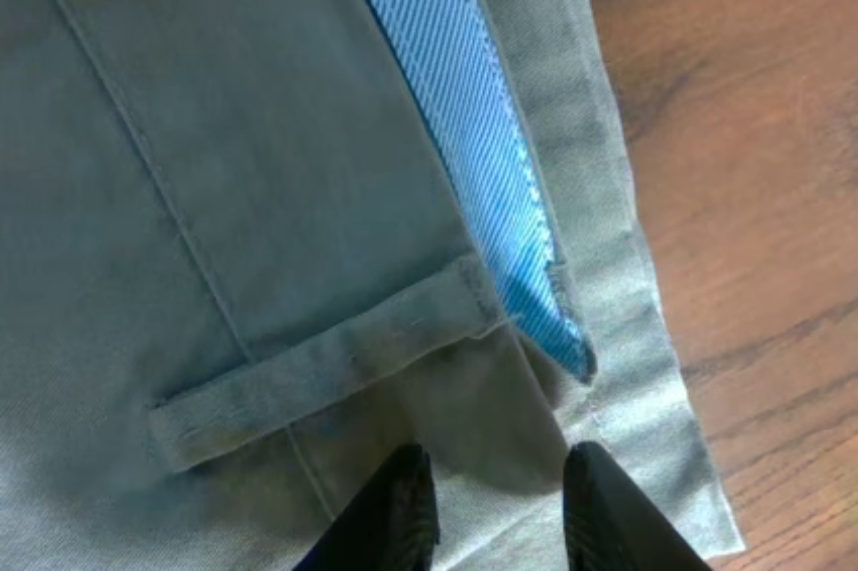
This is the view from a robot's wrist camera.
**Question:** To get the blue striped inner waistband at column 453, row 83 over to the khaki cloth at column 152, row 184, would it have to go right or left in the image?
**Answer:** left

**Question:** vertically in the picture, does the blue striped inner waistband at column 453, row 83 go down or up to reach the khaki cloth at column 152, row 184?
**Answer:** down

